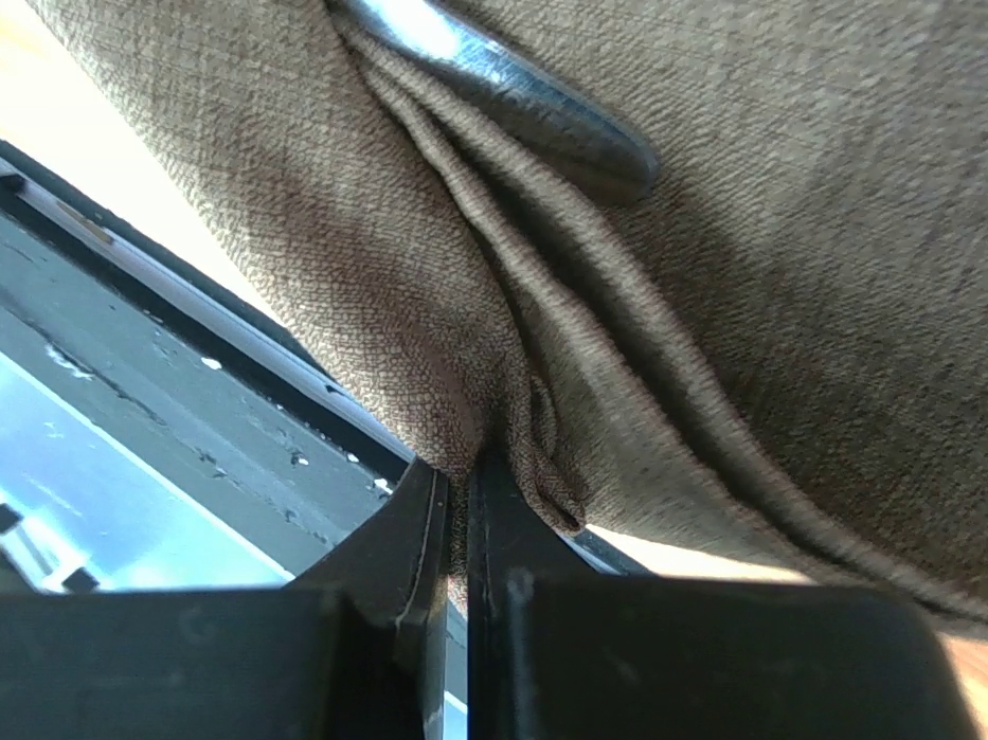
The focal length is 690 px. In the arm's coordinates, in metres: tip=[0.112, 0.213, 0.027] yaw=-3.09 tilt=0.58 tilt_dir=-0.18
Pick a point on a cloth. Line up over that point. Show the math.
Cloth: pixel (792, 361)
Where the gripper would land: (496, 407)
Gap right in the image ≈ 0.055 m
Gap up in the image ≈ 0.041 m
Image right, in the arm's axes = (cos(yaw), sin(yaw)) = (cos(-3.09), sin(-3.09)) = (-0.999, -0.052)
Image up, in the arm's axes = (-sin(yaw), cos(yaw)) = (0.052, -0.999)
Move = gap right × image right + gap up × image up = 0.055 × (-0.999, -0.052) + 0.041 × (0.052, -0.999) = (-0.053, -0.044) m
New position = tip + move = (0.112, 0.213) + (-0.053, -0.044) = (0.059, 0.169) m
Length of the move = √((-0.053)² + (-0.044)²) = 0.069 m
Lined up before moving (within 0.02 m)? 0.069 ≥ 0.02, so no
